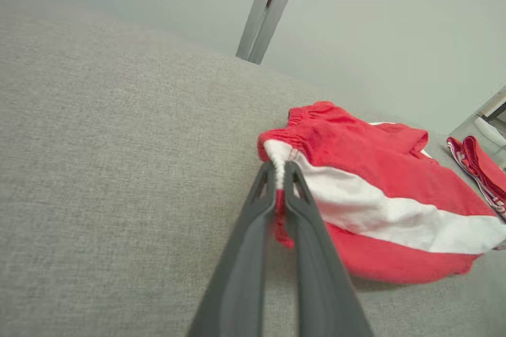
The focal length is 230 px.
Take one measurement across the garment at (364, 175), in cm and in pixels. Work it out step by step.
Actual size ≈ 19.8 cm
Opposite edges: (303, 107), (452, 273)
Apparent size = sqrt((452 - 303)^2 + (273 - 107)^2) = 223 px
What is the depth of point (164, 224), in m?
0.145
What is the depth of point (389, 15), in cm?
63.9
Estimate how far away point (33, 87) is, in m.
0.169
